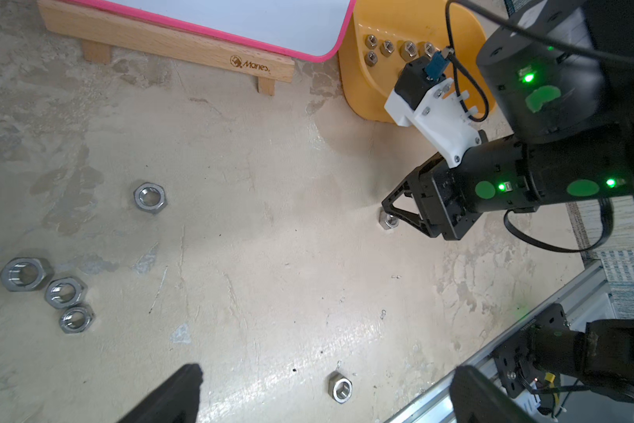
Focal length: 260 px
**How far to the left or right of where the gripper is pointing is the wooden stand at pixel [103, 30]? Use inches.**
left by 6.8 in

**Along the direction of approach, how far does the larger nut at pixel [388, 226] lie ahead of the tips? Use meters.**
0.246 m

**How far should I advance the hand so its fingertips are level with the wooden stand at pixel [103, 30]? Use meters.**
0.181 m

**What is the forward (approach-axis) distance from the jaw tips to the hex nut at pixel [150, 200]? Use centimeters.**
16.7 cm

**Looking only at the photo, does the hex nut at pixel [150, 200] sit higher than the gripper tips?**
yes

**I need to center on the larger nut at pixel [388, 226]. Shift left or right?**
right

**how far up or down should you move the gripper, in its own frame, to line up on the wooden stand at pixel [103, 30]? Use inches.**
up by 4.9 in

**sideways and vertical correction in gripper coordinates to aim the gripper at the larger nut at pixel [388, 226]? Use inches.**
right by 3.0 in; down by 2.6 in

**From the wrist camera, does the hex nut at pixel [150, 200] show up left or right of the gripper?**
left

